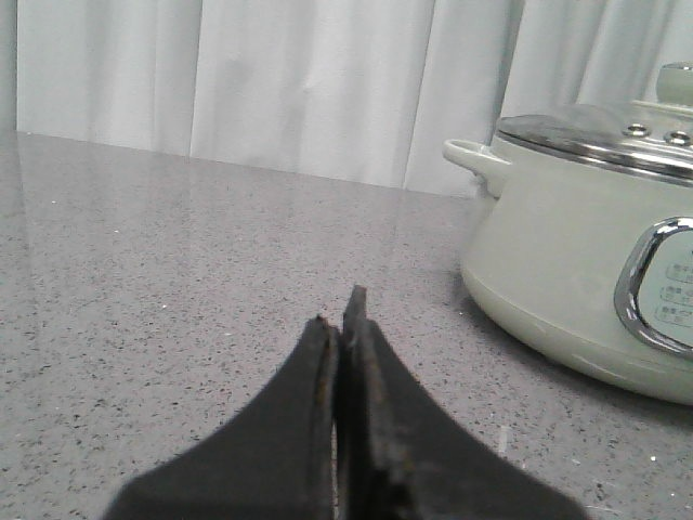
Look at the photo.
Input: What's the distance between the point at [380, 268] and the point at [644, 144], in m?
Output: 0.232 metres.
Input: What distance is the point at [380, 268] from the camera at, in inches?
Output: 18.2 inches.
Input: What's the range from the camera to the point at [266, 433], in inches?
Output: 2.8 inches.
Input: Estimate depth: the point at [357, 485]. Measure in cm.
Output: 7.9 centimetres.
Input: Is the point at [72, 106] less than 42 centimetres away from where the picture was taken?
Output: No.
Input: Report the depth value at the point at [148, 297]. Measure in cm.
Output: 35.7 centimetres.
